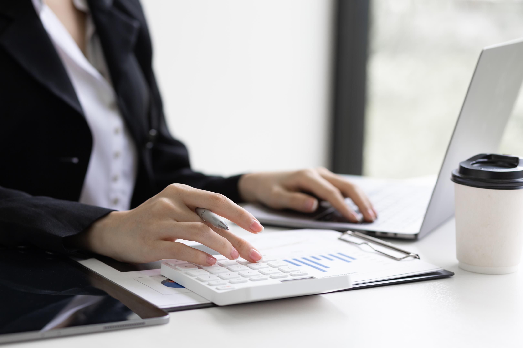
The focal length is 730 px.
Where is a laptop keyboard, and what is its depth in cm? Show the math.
Location: (388, 206)
Endpoints: (314, 217), (428, 201)
Apparent size = √((428 - 314)² + (217 - 201)²) = 115 px
Real size ≈ 14.3 cm
Depth = focal length · real size / apparent size = 730 · 14.3 / 115 = 90.8 cm
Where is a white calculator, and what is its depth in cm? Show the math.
Location: (252, 278)
Endpoints: (161, 274), (351, 283)
Apparent size = √((351 - 161)² + (283 - 274)²) = 190 px
Real size ≈ 15.2 cm
Depth = focal length · real size / apparent size = 730 · 15.2 / 190 = 58.4 cm
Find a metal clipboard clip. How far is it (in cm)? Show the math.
Location: (378, 243)
Endpoints: (342, 234), (418, 258)
Apparent size = √((418 - 342)² + (258 - 234)²) = 80 px
Real size ≈ 8.0 cm
Depth = focal length · real size / apparent size = 730 · 8.0 / 80 = 73.0 cm
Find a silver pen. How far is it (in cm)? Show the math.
Location: (212, 218)
Endpoints: (195, 208), (228, 228)
Apparent size = √((228 - 195)² + (228 - 208)²) = 39 px
Real size ≈ 3.3 cm
Depth = focal length · real size / apparent size = 730 · 3.3 / 39 = 61.8 cm
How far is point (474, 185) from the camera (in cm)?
65.7
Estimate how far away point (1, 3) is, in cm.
87.4
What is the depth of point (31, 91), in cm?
89.3
